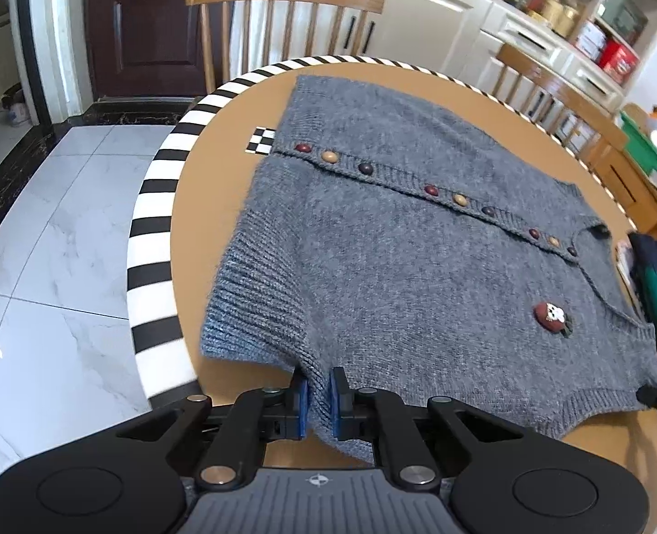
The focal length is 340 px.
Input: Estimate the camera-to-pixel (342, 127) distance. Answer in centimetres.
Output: 32.4 cm
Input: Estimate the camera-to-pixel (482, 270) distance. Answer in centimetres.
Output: 25.9 cm
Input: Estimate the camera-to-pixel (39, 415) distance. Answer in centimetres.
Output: 65.3 cm
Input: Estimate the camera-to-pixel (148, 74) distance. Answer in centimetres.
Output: 146.1 cm
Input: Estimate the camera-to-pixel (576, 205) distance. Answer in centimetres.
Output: 38.1 cm
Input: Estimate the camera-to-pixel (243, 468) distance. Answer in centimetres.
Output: 5.9 cm
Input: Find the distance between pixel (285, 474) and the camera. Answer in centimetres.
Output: 5.8 cm
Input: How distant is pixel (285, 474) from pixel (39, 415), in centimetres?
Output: 108.3 cm
